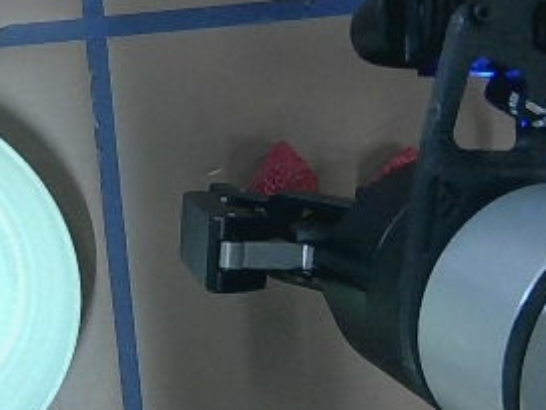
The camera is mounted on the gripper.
[request] What distance is the point at (524, 53) from the camera at?
[reply] The camera is 25.8 cm from the point at (524, 53).
[request] Based on this photo, what's the distance between the point at (23, 378) and the point at (7, 274)?
[reply] Best guess: 5.2 cm.
[request] From the camera, how far is the point at (7, 274)?
[reply] The point at (7, 274) sits about 43.8 cm away.
[request] Camera-to-point at (237, 125) range?
[reply] Roughly 44.5 cm.
[request] What's the z-distance of the point at (237, 101) from the camera?
[reply] The camera is 44.3 cm from the point at (237, 101).
[request] Are the camera and the point at (43, 49) separated by more than 26 cm? Yes or no?
[reply] yes
[request] Could you estimate how far the point at (23, 378) is from the camera?
[reply] Maybe 44.6 cm.
